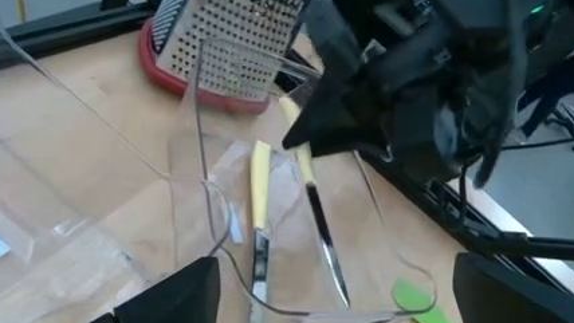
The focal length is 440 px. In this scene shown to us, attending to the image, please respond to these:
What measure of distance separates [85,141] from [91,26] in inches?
5.41

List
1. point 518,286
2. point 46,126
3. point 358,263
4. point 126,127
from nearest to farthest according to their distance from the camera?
point 518,286 < point 46,126 < point 126,127 < point 358,263

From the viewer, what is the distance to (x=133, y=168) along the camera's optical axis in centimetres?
37.1

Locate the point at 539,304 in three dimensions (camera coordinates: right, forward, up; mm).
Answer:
(43, 72, -25)

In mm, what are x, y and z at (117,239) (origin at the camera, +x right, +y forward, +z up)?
(-126, 321, -58)

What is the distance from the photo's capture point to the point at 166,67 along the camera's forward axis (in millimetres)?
442

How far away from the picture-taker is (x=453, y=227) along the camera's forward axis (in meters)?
0.56

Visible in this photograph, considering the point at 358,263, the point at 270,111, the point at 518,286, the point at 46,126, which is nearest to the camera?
the point at 518,286

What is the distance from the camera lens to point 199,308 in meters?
0.09

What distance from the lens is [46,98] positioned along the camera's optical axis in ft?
1.22

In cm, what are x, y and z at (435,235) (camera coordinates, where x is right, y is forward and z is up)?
(18.9, 54.4, -9.4)

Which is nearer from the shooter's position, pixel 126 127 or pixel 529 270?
pixel 126 127

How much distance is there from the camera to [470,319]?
3.68 inches

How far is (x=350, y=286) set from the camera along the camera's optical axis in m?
0.42

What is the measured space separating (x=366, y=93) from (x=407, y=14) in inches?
23.00

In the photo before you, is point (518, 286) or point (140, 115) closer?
point (518, 286)

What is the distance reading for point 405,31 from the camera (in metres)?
0.79

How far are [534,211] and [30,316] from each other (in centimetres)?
302.3

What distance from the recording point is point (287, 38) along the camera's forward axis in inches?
17.97

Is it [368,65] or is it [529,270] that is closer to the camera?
[368,65]

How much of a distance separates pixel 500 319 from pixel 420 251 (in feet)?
1.47

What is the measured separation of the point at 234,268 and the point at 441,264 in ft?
0.92

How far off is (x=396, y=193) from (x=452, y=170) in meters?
0.27
